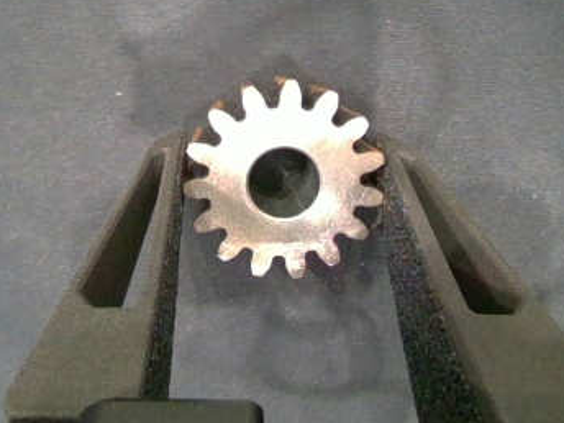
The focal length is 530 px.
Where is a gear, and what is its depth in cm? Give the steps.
Pixel: (292, 133)
Opposite edges: (280, 255), (288, 79)
Size in the image = √((288 - 280)² + (255 - 79)²) = 176 px
Physical size ≈ 3.9 cm
Depth = focal length · physical size / size in the image = 530 · 3.9 / 176 = 11.7 cm
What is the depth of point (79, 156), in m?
0.132
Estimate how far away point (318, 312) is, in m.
0.143
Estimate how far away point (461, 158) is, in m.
0.135
